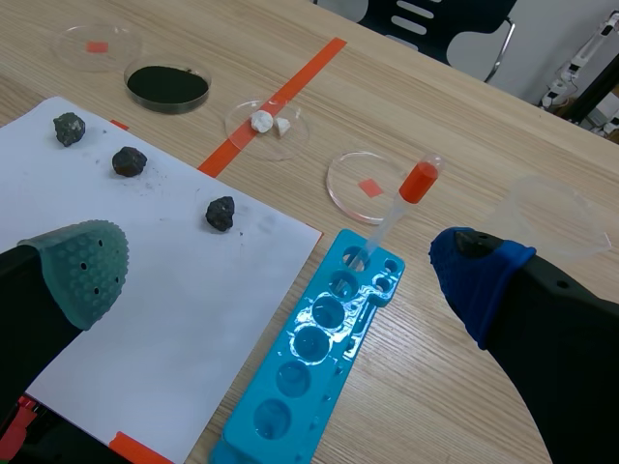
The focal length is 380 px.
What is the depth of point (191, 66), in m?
0.43
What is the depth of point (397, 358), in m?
0.29
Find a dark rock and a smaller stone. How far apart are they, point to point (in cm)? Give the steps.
Dark rock: at (70, 126), depth: about 32.8 cm
Smaller stone: at (130, 159), depth: about 32.3 cm
Difference across the image: about 6.4 cm
Depth difference = 32.8 - 32.3 = 0.5 cm
Distance = sqrt(difference across the image^2 + depth difference^2) = sqrt(6.4^2 + 0.5^2) = 6.4 cm
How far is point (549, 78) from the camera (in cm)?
160.8
